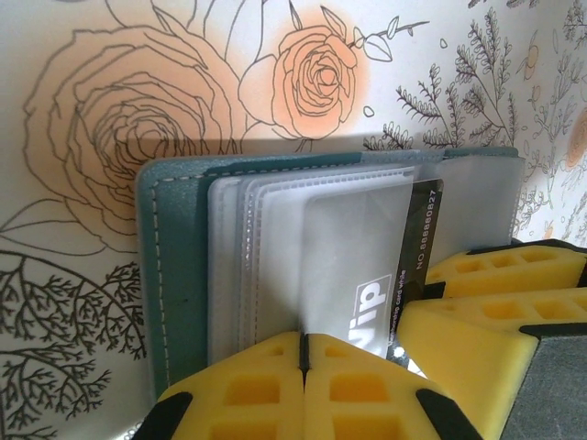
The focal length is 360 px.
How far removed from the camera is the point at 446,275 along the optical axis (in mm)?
129

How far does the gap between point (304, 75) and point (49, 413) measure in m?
0.09

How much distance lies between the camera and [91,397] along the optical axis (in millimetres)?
74

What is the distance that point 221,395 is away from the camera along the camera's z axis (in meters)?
0.07

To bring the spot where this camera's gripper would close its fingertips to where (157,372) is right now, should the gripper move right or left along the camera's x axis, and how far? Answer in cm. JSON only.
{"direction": "left", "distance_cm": 3.3}

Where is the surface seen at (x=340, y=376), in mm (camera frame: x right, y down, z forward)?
(9, 31, 70)

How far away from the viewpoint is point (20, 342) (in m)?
0.06

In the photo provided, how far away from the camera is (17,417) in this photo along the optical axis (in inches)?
2.62

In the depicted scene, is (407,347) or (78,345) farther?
(407,347)

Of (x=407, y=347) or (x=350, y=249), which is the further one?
(x=407, y=347)

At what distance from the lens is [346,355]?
7.7cm

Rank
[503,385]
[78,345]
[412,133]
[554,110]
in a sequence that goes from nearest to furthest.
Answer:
[78,345]
[503,385]
[412,133]
[554,110]

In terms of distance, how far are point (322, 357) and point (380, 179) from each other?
47mm

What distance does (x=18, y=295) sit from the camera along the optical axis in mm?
61

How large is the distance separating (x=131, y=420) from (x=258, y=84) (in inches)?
3.21

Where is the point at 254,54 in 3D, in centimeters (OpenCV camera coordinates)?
(-0.9, -3.5, 7.4)

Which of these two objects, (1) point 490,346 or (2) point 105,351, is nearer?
(2) point 105,351

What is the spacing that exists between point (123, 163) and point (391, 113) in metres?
0.07

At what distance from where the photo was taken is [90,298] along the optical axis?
68mm

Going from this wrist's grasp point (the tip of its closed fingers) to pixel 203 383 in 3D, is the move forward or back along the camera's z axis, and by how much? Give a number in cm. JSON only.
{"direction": "back", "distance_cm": 2.7}

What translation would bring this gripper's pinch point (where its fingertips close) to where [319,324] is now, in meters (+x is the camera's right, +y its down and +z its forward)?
(0.004, -0.006, 0.003)

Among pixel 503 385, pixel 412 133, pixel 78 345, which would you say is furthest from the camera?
pixel 412 133

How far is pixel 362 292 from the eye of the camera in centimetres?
10.4

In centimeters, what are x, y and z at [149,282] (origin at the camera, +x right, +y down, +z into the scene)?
(-2.9, 1.2, 7.1)

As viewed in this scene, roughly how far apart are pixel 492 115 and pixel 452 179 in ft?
0.14

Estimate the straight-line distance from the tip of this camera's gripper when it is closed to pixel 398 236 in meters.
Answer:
0.04
